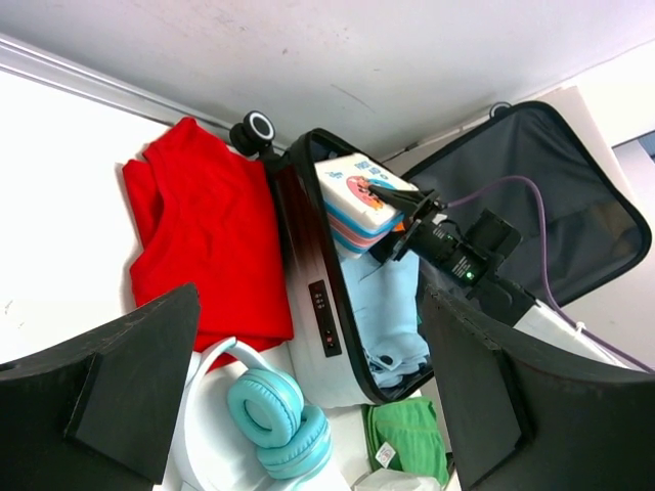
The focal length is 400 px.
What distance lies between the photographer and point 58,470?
2.83 inches

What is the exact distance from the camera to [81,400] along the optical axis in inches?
3.00

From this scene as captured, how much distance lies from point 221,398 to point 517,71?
33.60 inches

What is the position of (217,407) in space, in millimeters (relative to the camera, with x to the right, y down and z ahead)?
(-122, 174, 429)

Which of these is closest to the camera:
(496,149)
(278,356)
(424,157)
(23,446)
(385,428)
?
(23,446)

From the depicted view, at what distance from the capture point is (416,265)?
759mm

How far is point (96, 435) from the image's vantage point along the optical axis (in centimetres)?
8.1

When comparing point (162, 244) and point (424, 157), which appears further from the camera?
point (424, 157)

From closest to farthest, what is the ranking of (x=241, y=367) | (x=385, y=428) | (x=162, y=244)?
1. (x=162, y=244)
2. (x=241, y=367)
3. (x=385, y=428)

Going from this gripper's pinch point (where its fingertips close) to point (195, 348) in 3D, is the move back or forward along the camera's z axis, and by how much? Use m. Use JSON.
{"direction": "forward", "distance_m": 0.270}

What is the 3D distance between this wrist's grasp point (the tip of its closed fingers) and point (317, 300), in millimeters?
385

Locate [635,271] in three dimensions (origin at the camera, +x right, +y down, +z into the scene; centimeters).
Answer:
(64.8, 5.5, 84.7)

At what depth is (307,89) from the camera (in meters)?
0.671

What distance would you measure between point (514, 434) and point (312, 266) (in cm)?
46.6

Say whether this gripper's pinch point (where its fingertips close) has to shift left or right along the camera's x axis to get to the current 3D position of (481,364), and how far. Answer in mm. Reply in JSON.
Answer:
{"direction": "right", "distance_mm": 42}

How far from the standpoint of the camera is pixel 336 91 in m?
0.706

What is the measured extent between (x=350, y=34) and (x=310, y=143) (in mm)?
168

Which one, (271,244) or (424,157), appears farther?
(424,157)

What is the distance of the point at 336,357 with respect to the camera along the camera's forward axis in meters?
0.509

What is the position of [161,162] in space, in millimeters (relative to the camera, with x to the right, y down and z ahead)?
(-198, -97, 464)

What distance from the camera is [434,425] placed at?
2.785ft

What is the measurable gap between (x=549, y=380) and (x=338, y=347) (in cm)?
45.5

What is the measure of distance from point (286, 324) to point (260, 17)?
15.33 inches

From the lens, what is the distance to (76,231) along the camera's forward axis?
365mm

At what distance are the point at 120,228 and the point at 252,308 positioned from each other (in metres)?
0.176

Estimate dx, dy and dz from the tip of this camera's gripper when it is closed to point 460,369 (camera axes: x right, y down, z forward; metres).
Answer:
(0.042, 0.015, -0.041)

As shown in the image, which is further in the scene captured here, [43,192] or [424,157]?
[424,157]
